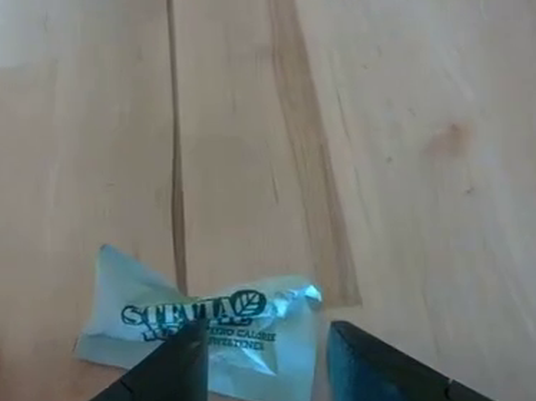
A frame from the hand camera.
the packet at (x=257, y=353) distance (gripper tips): 0.4 cm
